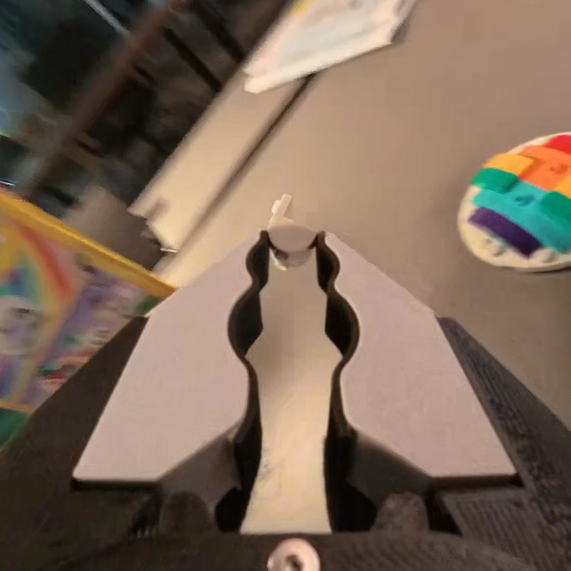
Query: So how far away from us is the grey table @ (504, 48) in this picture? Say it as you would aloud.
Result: Two hundred twenty millimetres
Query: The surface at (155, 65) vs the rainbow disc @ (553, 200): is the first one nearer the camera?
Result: No
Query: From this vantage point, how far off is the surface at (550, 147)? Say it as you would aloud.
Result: One hundred sixty-two millimetres
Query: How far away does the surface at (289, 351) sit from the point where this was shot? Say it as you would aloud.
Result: Two hundred twenty millimetres
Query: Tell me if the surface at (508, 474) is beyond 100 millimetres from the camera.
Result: No
